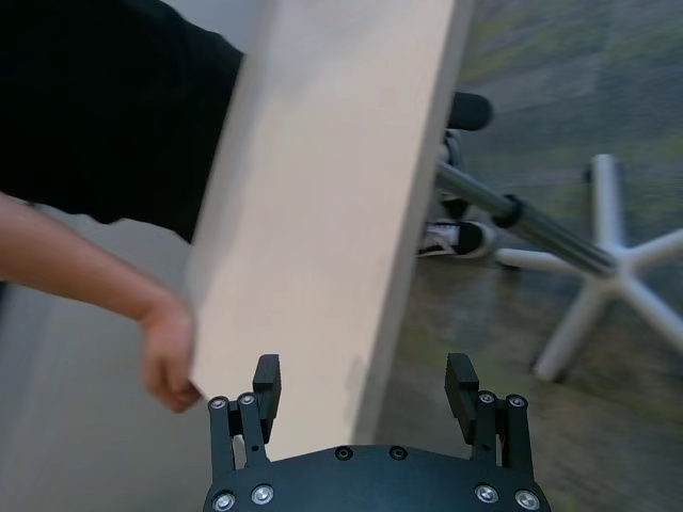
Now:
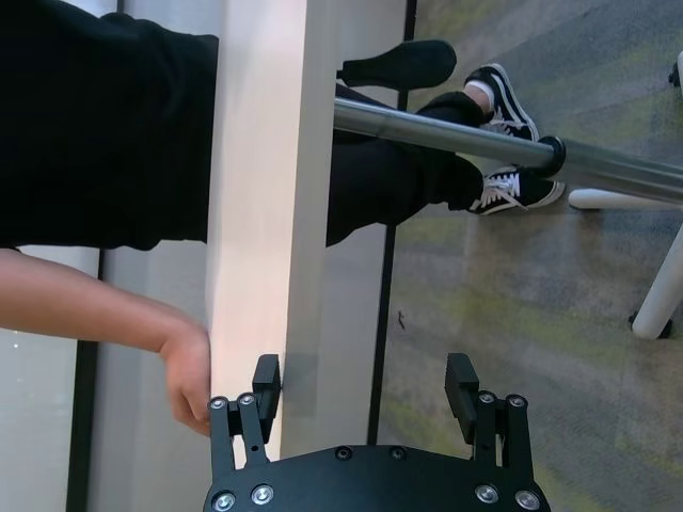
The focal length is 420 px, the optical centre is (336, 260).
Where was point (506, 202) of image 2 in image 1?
[441, 249]
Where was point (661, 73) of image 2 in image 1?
[577, 169]
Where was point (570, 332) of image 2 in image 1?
[480, 371]
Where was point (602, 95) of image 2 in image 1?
[532, 176]
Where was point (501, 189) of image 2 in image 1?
[440, 236]
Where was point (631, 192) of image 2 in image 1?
[557, 254]
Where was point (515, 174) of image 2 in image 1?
[456, 226]
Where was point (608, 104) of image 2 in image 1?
[536, 184]
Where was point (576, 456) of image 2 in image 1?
hidden
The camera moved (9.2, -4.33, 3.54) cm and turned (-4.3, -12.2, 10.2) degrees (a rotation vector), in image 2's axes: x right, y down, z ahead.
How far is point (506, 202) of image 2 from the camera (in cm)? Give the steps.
Same point in image 1: (441, 249)
Lens distortion: small
Corrected for the turn = (441, 249) rotated by (4.3, 12.2, -10.2) degrees = (537, 187)
Shift in x = 537 - 506 = 31 px
Pixels from centre = 537 - 336 = 201 px
Depth = (focal length * move right - pixels from centre * move ahead) / shift = (420 * 9.2 - 201 * 3.54) / 31 = (3864 - 711.54) / 31 = 3152.46 / 31 = 101.7 cm
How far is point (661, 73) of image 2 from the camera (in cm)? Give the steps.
Same point in image 1: (577, 169)
Lens distortion: small
Corrected for the turn = (577, 169) rotated by (4.3, 12.2, -10.2) degrees = (694, 59)
Shift in x = 694 - 661 = 33 px
Pixels from centre = 694 - 336 = 358 px
Depth = (focal length * move right - pixels from centre * move ahead) / shift = (420 * 9.2 - 358 * 3.54) / 33 = (3864 - 1267.32) / 33 = 2596.68 / 33 = 78.7 cm
